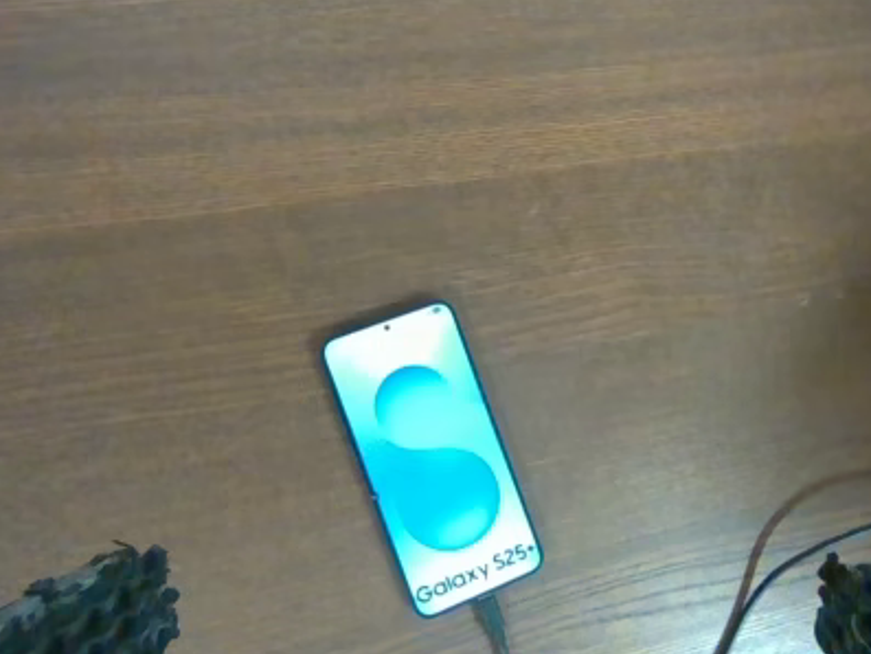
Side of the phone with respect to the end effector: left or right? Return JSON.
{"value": "left"}
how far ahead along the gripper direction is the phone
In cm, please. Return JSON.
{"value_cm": 25.4}
